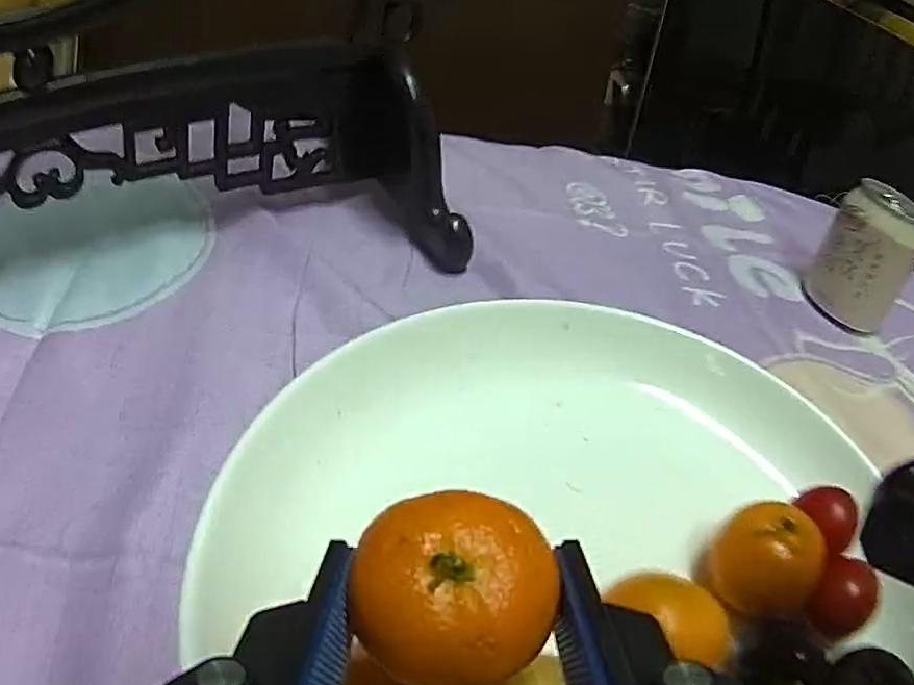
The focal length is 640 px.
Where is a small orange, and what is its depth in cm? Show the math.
Location: (453, 594)
Edges: (349, 591), (558, 591)
Apparent size = 558 - 349 = 209 px
Physical size ~ 3.5 cm
Depth = focal length * physical size / apparent size = 640 * 3.5 / 209 = 10.7 cm
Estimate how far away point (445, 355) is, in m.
0.233
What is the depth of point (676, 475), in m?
0.237
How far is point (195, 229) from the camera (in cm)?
30.8
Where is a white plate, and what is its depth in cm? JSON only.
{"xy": [627, 430], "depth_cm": 24.7}
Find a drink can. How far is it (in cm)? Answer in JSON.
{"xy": [869, 251], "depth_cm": 33.0}
